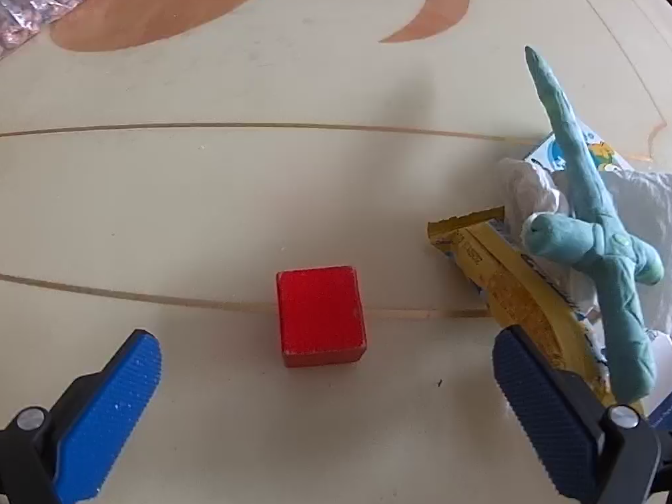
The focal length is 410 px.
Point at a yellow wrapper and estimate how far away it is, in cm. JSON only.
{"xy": [515, 282], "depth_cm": 13.3}
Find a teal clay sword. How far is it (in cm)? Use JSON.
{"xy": [596, 215], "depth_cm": 12.0}
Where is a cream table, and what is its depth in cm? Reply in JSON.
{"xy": [221, 189], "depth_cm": 19.5}
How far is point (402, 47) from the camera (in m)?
0.253
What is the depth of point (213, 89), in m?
0.229
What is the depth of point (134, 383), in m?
0.092
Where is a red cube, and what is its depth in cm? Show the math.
Position in the image: (319, 316)
Edges: (278, 321), (363, 313)
Size in pixels = sqrt((363 - 278)**2 + (321 - 313)**2) = 85 px
Physical size ~ 2.9 cm
Distance = focal length * physical size / size in pixels = 410 * 2.9 / 85 = 14.0 cm
